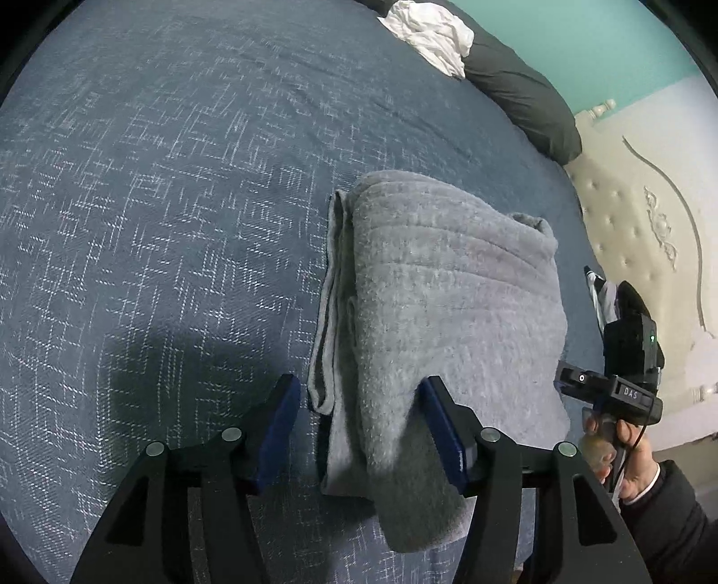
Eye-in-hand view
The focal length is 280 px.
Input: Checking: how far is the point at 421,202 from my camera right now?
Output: Roughly 12.9 cm.
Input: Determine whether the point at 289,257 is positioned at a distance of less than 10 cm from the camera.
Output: No.
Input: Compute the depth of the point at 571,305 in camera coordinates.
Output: Roughly 47.6 cm.
